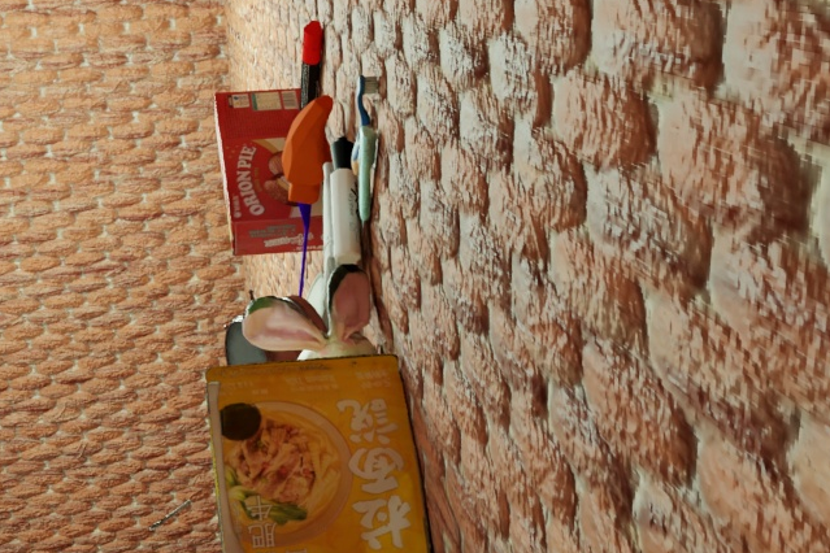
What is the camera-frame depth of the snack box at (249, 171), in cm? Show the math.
Edge pixels: (254, 90), (261, 254)
Real size across the line of sight ~ 19.6 cm
Size in the image = sqrt((261 - 254)**2 + (254 - 90)**2) = 164 px
Focal length ~ 1190 px
Distance from the camera = focal length * real size / size in the image = 1190 * 19.6 / 164 = 142.2 cm
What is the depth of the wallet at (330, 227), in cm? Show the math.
Edge pixels: (330, 162), (330, 277)
Real size across the line of sight ~ 11.2 cm
Size in the image = 277 - 162 = 115 px
Distance from the camera = focal length * real size / size in the image = 1190 * 11.2 / 115 = 115.9 cm
